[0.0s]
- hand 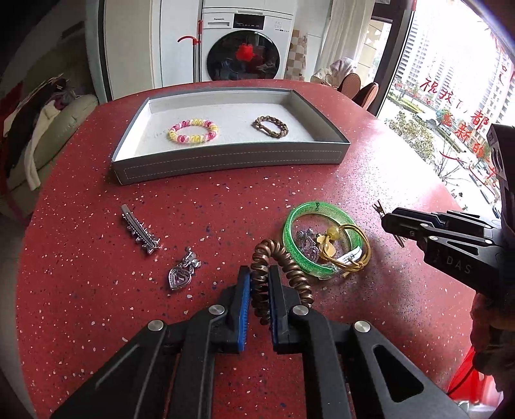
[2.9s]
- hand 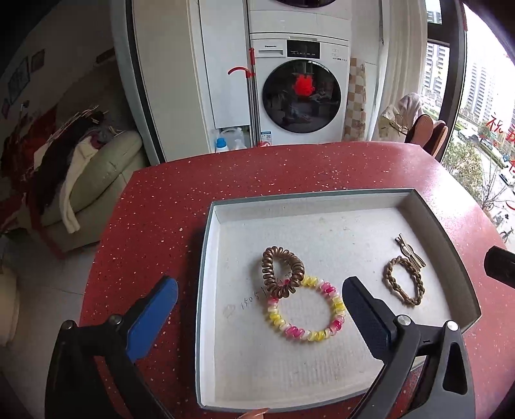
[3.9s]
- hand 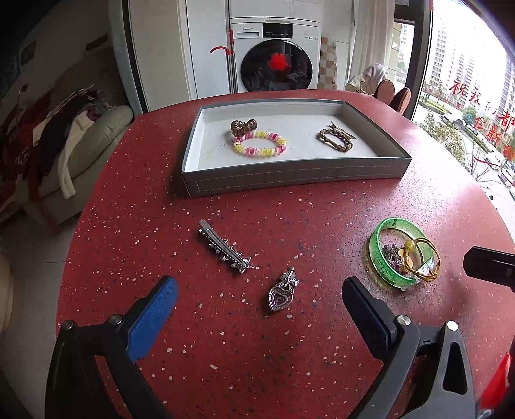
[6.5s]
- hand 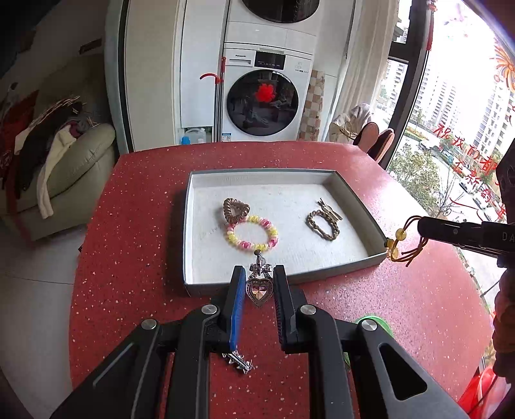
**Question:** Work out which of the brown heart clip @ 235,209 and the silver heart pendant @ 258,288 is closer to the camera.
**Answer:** The silver heart pendant

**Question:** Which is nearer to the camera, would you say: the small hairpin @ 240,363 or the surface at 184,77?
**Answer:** The small hairpin @ 240,363

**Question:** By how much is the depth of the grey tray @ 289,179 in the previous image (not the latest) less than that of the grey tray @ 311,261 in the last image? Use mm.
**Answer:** 57 mm

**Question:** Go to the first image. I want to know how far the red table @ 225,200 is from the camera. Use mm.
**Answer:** Roughly 194 mm

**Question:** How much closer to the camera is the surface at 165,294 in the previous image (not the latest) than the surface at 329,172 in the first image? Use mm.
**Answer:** 149 mm

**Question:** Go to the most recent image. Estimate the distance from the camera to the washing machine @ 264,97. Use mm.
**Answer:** Roughly 1126 mm

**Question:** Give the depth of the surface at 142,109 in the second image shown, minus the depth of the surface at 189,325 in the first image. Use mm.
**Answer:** 663 mm

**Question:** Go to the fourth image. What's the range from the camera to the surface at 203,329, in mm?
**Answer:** Roughly 67 mm

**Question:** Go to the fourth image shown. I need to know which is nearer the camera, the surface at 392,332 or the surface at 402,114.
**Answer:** The surface at 392,332

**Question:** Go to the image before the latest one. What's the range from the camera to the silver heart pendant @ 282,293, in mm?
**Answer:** Roughly 140 mm

